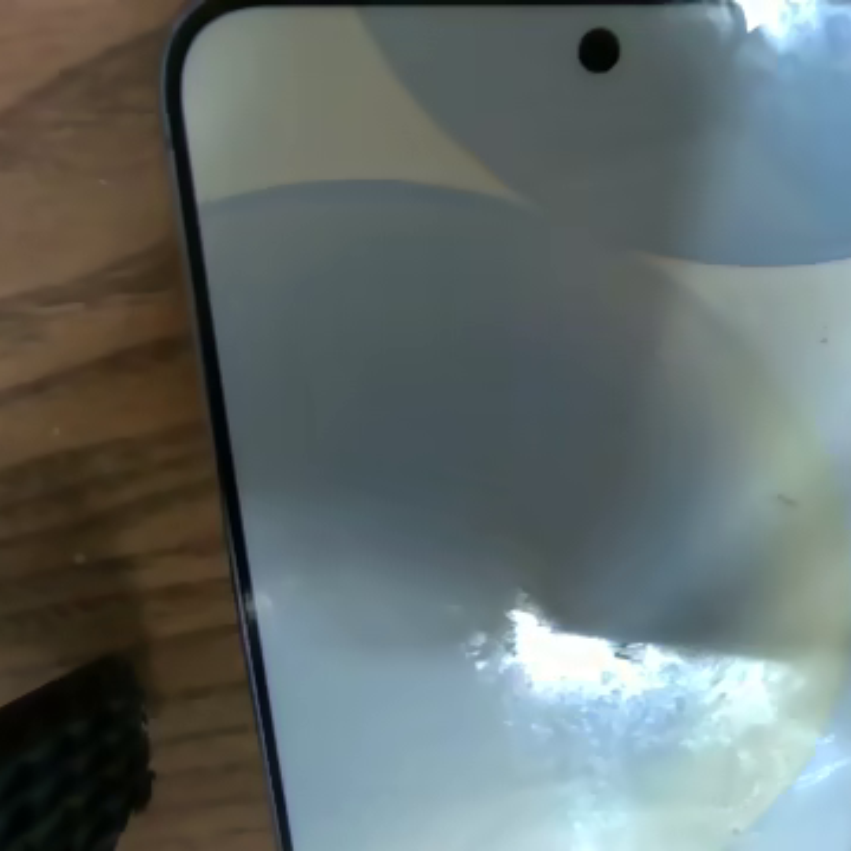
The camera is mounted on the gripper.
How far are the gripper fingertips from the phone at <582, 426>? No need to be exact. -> 4 centimetres.
